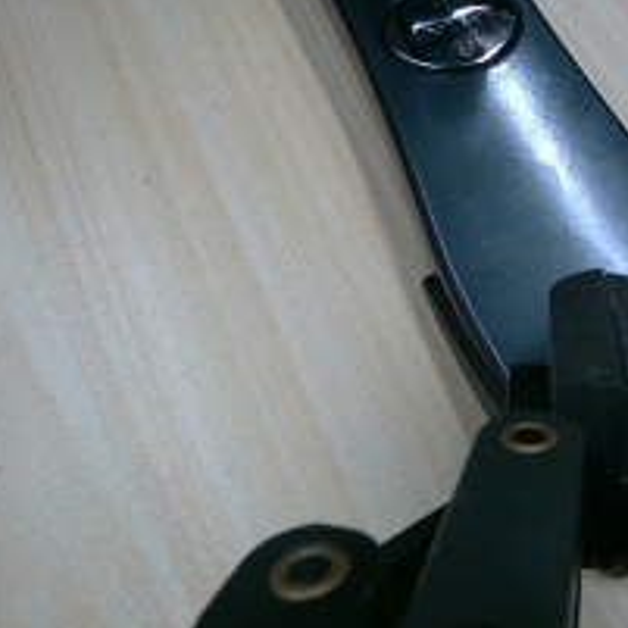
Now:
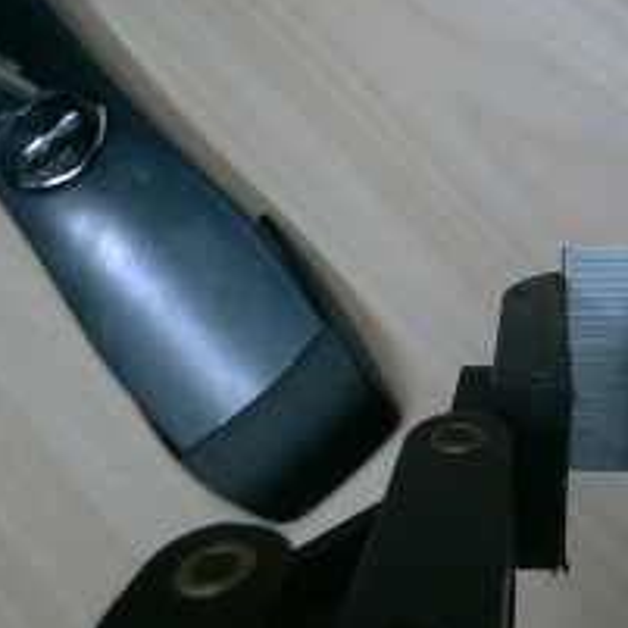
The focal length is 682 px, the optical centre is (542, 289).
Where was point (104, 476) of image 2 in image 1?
[366, 434]
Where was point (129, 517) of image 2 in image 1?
[387, 499]
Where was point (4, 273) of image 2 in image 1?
[302, 149]
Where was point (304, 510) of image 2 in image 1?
out of view
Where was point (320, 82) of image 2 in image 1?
out of view
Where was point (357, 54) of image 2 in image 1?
out of view
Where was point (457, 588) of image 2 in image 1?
on the gripper
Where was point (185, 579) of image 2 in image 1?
on the gripper
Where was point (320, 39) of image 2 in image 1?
out of view
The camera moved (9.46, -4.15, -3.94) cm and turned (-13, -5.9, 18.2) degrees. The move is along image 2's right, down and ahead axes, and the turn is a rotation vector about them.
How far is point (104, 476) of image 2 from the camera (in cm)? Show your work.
Same point in image 1: (366, 434)
Lens distortion: small
Corrected for the turn = (366, 434) rotated by (13, 5.9, -18.2) degrees = (470, 313)
Parallax in x = 470 - 104 = 366 px
Pixels from centre = 470 - 542 = -72 px
Depth = (focal length · move right - pixels from centre · move ahead) / parallax = (682 · 9.46 - (-72) · (-3.94)) / 366 = (6451.72 - 283.68) / 366 = 6168.04 / 366 = 16.9 cm
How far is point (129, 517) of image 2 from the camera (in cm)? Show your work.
Same point in image 1: (387, 499)
Lens distortion: small
Corrected for the turn = (387, 499) rotated by (13, 5.9, -18.2) degrees = (509, 363)
Parallax in x = 509 - 129 = 380 px
Pixels from centre = 509 - 542 = -33 px
Depth = (focal length · move right - pixels from centre · move ahead) / parallax = (682 · 9.46 - (-33) · (-3.94)) / 380 = (6451.72 - 130.02) / 380 = 6321.7 / 380 = 16.6 cm
